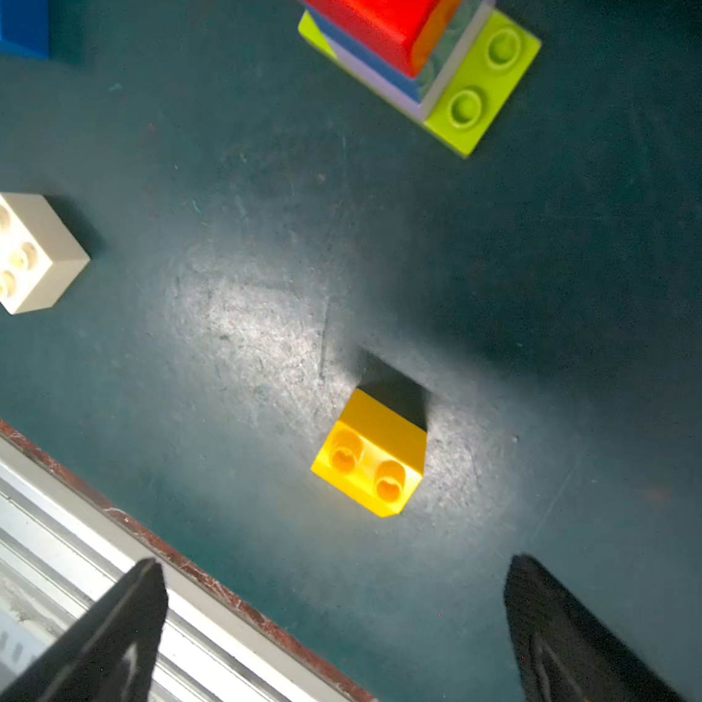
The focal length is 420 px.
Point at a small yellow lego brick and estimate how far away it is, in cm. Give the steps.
Location: (372, 451)
Edge pixels: (333, 429), (418, 484)
Apparent span = sqrt((418 - 333)^2 + (484 - 429)^2) = 101 px
True span ≈ 3.1 cm
Depth = focal length * true span / apparent span = 420 * 3.1 / 101 = 12.9 cm
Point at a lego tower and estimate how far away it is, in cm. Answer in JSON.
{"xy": [425, 41], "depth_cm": 8.6}
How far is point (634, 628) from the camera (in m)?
0.15
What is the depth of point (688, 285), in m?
0.13
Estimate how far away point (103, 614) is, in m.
0.08
